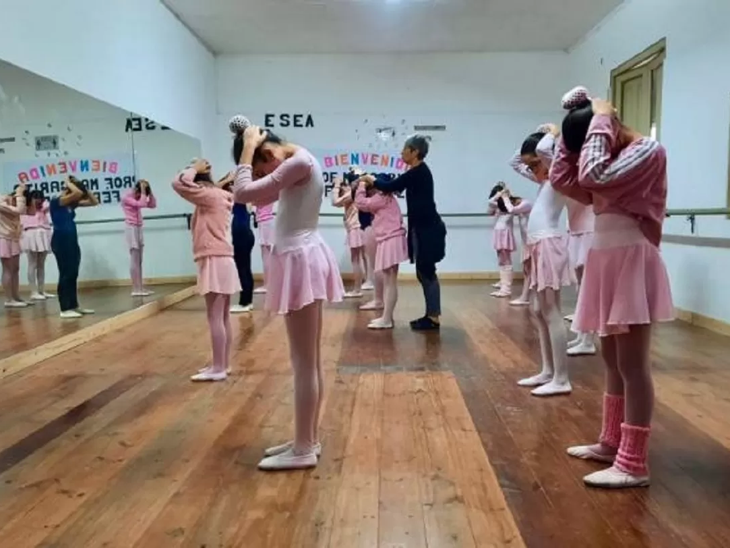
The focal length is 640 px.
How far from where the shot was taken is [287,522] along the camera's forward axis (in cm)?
191

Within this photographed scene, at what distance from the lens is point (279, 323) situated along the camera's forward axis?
17.7 ft

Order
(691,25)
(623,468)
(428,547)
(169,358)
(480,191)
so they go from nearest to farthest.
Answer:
(428,547) → (623,468) → (169,358) → (691,25) → (480,191)

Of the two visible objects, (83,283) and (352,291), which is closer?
(83,283)

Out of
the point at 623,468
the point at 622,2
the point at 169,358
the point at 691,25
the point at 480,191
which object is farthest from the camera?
the point at 480,191

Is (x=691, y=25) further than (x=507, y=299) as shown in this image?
No

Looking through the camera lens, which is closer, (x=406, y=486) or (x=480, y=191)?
(x=406, y=486)

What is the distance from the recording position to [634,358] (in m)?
2.04

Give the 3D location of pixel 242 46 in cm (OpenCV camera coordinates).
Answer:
(-162, -302, 857)

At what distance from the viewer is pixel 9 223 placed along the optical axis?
408 cm

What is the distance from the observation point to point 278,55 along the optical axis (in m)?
8.94

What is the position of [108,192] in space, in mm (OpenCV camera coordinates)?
(-2290, -727, 5811)

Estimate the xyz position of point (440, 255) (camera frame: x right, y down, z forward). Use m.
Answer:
(0.58, -0.14, 4.91)

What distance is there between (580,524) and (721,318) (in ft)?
11.8

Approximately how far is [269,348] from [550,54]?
6518 mm

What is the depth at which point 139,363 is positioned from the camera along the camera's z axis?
408 centimetres

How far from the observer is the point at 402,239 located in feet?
16.5

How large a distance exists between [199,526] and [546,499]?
107 cm

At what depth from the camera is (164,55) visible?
6862 millimetres

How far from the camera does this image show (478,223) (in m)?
9.07

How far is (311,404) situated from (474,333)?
2753 millimetres

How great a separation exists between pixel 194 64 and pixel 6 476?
6617 millimetres

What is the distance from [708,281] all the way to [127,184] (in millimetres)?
5208
